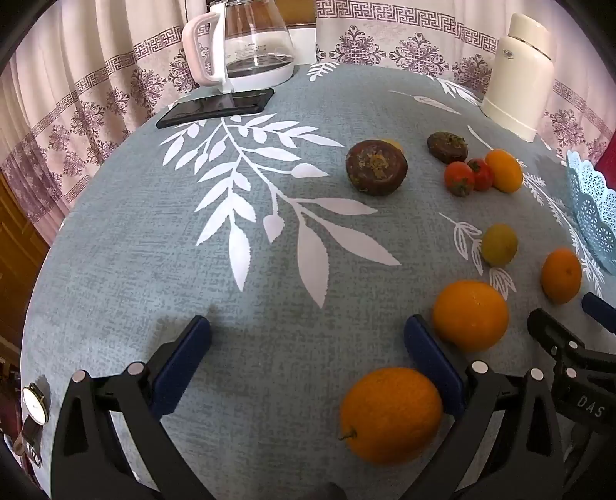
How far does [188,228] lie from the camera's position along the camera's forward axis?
149 mm

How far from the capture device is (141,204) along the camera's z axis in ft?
0.548

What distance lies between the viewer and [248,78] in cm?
29.8

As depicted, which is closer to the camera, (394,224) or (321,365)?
(321,365)

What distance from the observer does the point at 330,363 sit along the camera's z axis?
98mm

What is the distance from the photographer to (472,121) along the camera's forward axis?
24.1 cm

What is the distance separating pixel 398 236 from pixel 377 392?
0.098 metres

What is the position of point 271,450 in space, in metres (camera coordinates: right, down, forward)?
(-0.015, 0.086, 0.074)

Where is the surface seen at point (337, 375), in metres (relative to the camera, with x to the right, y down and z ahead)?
(0.014, 0.055, 0.095)

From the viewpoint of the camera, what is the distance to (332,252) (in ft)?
0.439

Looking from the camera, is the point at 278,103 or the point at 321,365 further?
the point at 278,103

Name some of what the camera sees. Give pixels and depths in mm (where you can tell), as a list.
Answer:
- black phone (218,108): 256 mm
- wristwatch (35,404)
- glass kettle (250,50)
- grey-blue leaf-print tablecloth (270,365): 98 mm

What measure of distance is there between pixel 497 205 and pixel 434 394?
17.6cm

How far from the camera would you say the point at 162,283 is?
124 mm

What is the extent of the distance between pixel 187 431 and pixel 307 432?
0.187 ft

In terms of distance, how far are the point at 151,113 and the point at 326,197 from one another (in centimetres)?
68.1

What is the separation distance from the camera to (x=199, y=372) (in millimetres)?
96
